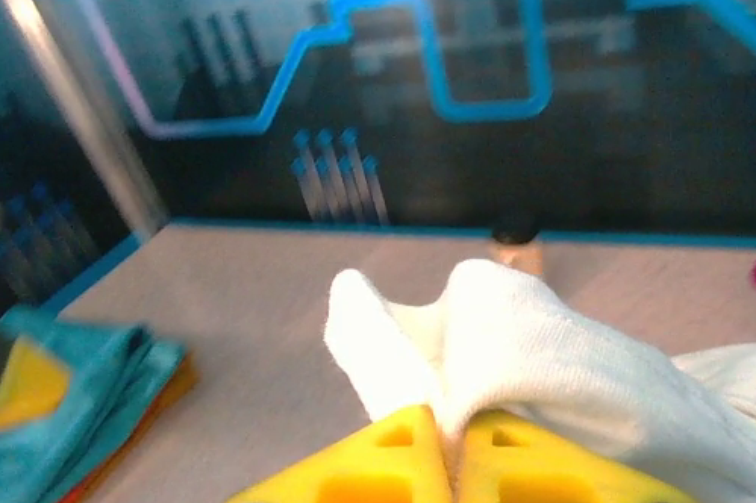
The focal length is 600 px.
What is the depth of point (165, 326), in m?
0.70
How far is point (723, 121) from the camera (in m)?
0.58
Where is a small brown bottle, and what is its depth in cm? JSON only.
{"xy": [517, 250], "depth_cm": 53.2}
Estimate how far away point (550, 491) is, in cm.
7.1
